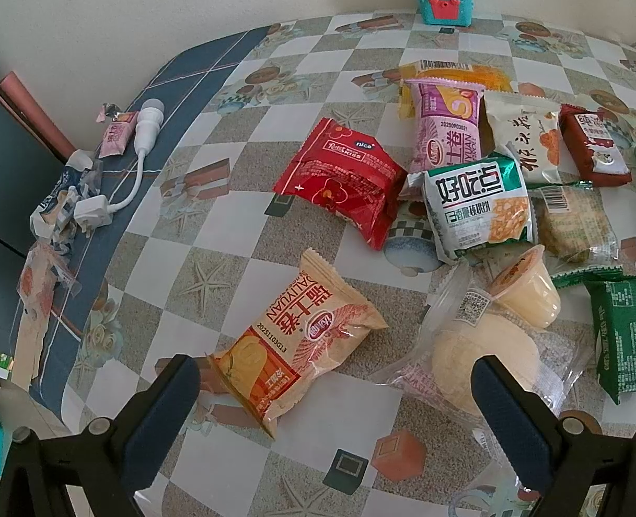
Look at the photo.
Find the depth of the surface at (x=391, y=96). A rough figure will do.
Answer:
0.28 meters
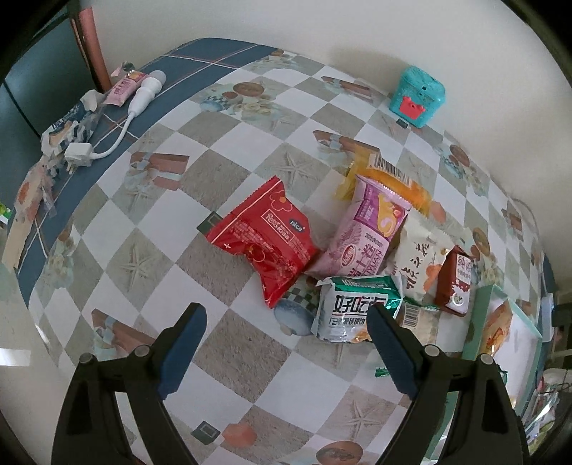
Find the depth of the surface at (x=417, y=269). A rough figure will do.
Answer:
0.18 meters
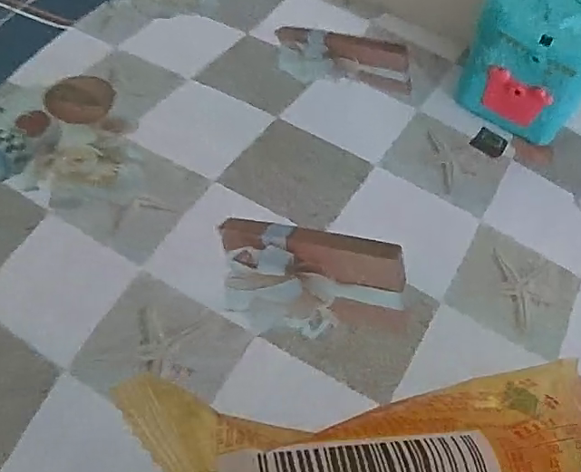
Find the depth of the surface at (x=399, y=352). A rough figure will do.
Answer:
0.25 meters
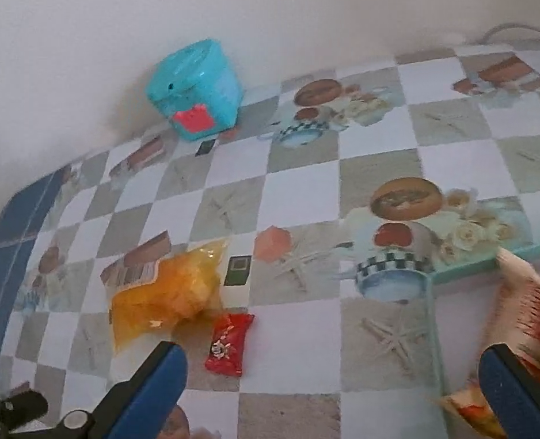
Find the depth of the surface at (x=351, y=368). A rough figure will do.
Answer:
0.19 meters
